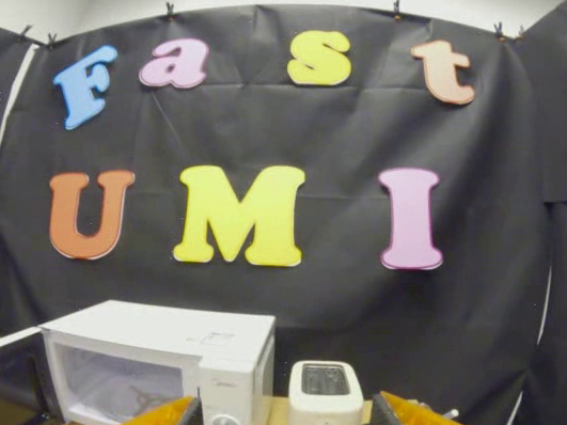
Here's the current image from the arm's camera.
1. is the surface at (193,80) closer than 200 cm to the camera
yes
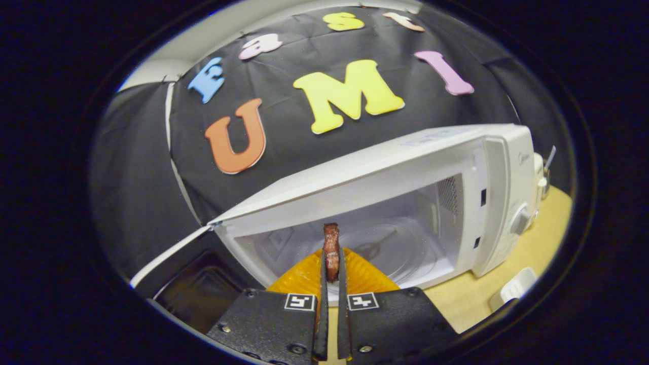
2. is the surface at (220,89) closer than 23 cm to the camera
no
